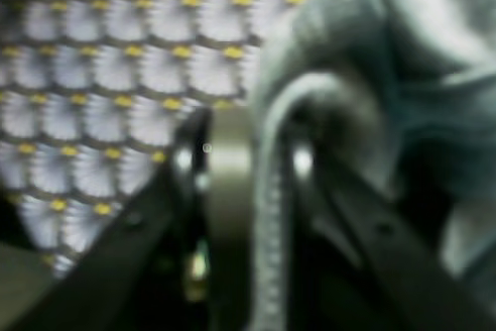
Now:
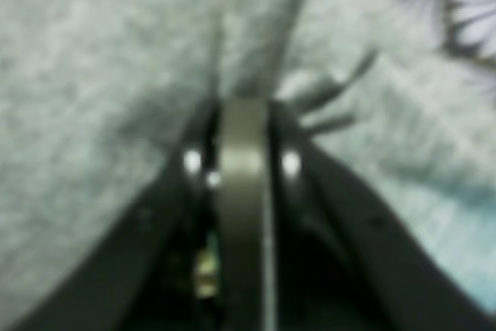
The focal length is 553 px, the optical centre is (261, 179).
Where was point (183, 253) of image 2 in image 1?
on the gripper
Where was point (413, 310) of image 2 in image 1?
on the gripper
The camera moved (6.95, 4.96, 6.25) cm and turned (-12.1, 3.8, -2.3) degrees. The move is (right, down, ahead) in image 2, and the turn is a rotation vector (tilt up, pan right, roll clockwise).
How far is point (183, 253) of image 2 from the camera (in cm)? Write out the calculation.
Same point in image 1: it moves with the camera, so can't triangulate
Depth ≈ 9.0 cm
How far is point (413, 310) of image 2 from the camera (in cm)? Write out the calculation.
Same point in image 1: it moves with the camera, so can't triangulate
Depth ≈ 6.6 cm
